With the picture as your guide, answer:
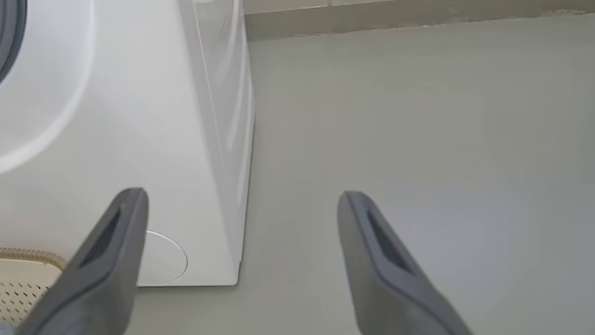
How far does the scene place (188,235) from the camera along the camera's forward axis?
525mm

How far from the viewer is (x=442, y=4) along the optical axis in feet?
3.57

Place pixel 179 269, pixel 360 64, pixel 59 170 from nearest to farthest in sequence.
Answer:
1. pixel 59 170
2. pixel 179 269
3. pixel 360 64

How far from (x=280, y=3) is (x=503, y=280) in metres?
0.76

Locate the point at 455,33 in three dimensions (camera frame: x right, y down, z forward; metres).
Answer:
(0.334, -0.288, 1.079)

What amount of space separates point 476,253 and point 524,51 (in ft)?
1.77

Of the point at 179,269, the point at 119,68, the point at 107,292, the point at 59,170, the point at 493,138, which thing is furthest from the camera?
the point at 493,138

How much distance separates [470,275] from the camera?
2.026 feet

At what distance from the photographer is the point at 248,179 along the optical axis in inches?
29.08

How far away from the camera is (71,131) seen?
42.9 cm

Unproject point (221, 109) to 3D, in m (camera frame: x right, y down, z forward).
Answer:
(-0.083, -0.063, 0.522)

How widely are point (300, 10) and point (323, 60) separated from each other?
142mm

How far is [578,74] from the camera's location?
0.93 metres

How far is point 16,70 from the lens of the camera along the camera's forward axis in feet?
1.32

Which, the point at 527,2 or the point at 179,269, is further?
the point at 527,2

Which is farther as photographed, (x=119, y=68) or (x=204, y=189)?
(x=204, y=189)

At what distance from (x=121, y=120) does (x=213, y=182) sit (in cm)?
10.9

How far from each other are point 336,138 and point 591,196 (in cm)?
35.6

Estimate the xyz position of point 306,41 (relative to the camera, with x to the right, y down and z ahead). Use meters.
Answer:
(0.020, -0.285, 1.100)

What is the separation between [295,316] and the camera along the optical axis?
58.3cm

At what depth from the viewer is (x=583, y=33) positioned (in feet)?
3.43

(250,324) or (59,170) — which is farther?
(250,324)

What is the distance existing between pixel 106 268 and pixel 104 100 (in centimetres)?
36.6
